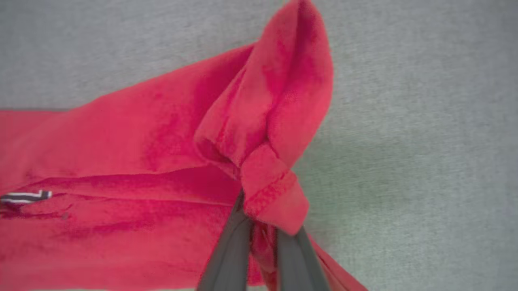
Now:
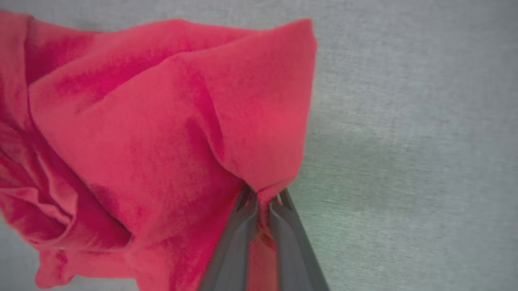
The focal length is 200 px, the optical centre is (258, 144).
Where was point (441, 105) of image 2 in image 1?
[254, 21]
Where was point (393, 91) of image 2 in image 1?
[207, 26]
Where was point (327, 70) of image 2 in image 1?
[146, 32]
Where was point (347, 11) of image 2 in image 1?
out of view
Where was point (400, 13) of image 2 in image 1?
out of view
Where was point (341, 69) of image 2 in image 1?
[157, 25]
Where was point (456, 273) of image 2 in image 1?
[331, 177]
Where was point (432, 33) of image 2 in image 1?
out of view
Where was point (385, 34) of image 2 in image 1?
out of view
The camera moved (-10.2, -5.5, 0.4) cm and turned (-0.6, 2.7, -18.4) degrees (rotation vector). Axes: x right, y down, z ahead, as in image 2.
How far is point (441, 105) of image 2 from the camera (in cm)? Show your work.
In image 1: (254, 21)
Lens distortion: too large to triangulate
Depth ≈ 12.6 cm
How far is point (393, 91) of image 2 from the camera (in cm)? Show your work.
In image 1: (207, 26)
Lens distortion: small
Corrected for the turn = (207, 26) rotated by (0.6, -2.7, 18.4) degrees = (238, 10)
Disparity in x = 238 - 393 = -155 px
Pixels from centre = 238 - 258 = -20 px
Depth = (focal length * move right - pixels from centre * move ahead) / disparity = (200 * (-10.2) - (-20) * 0.4) / (-155) = (-2040 - (-8)) / (-155) = -2032 / (-155) = 13.1 cm
